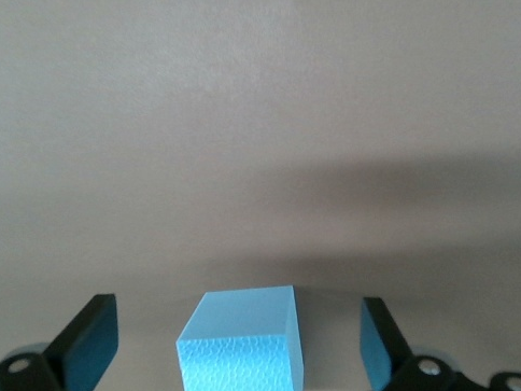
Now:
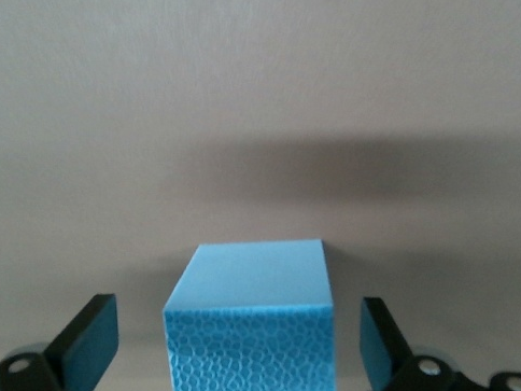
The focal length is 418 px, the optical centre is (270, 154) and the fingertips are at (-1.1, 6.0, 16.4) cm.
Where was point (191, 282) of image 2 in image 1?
[195, 322]
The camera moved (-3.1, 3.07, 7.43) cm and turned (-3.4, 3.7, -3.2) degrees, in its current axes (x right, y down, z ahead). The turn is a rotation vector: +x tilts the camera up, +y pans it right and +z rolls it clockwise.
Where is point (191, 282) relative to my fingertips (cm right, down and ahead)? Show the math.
Match in image 1: (195, 322)
Lens distortion: small
Corrected for the turn = (195, 322) rotated by (3.4, -3.7, 3.2) degrees = (160, 291)
Shift in x = 160 − 191 = -31 px
Pixels from centre = 160 − 270 = -110 px
Depth = (focal length × move right − pixels from centre × move ahead) ÷ shift = (418 × (-3.1) − (-110) × 7.43) ÷ (-31) = (-1295.8 − (-817.3)) ÷ (-31) = -478.5 ÷ (-31) = 15.4 cm
Right of the camera = (x − centre x) × depth ÷ focal length = (191 − 270) × 15.4 ÷ 418 = -2.9 cm
Down from the camera = (y − centre y) × depth ÷ focal length = (282 − 154) × 15.4 ÷ 418 = 4.7 cm
From the fingertips = (right, down, depth) − fingertips = (-2.9, 4.7, 15.4) − (-1.1, 6.0, 16.4) = (-1.8, -1.3, -1.0) cm
Would closing now pinch that exact spot? maybe
